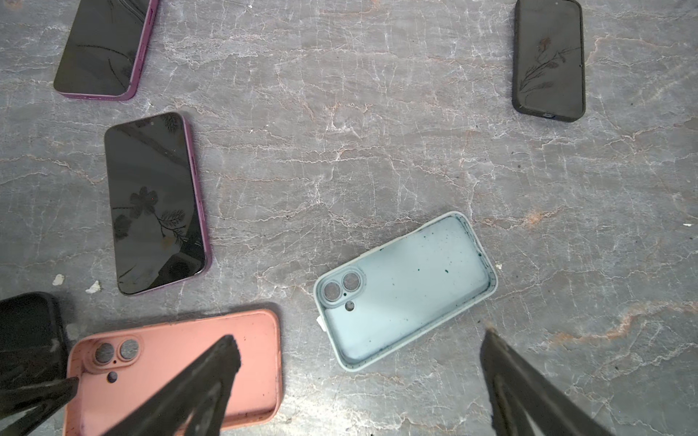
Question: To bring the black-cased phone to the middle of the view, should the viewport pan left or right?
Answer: right

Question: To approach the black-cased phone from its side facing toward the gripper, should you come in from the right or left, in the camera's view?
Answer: left

